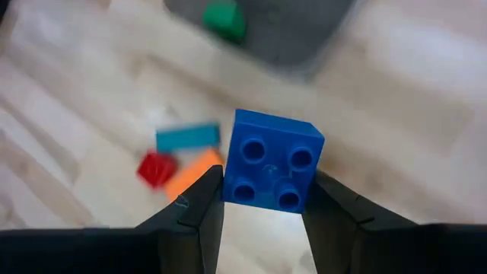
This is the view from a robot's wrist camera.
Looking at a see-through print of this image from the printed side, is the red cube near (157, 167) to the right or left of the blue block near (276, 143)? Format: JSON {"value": "left"}
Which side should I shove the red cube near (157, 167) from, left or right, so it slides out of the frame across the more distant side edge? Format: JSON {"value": "left"}
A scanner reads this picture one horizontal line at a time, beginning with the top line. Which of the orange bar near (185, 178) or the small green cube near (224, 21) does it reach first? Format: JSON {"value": "the small green cube"}
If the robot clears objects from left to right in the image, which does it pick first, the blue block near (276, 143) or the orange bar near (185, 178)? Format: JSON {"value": "the orange bar"}
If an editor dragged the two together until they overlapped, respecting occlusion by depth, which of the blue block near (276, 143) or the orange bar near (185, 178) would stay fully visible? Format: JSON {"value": "the blue block"}
